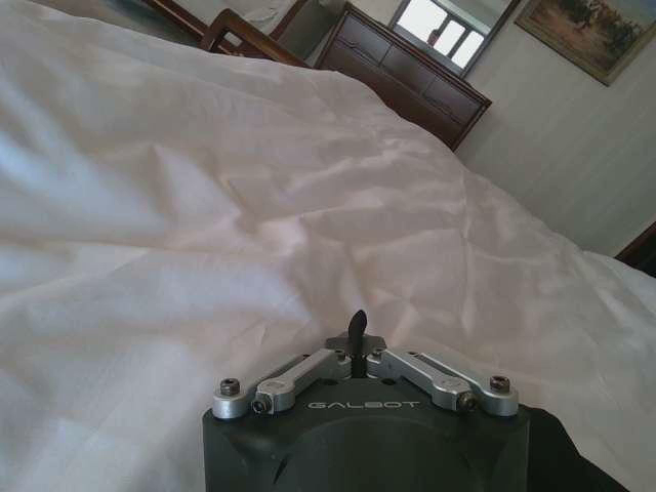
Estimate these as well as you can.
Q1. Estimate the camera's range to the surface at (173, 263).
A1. 20.8 cm

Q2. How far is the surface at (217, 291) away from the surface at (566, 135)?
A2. 340.7 cm

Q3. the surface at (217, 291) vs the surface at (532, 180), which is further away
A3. The surface at (532, 180)

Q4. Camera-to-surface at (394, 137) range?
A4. 95.7 cm

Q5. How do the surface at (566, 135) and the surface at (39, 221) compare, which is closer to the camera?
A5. The surface at (39, 221)

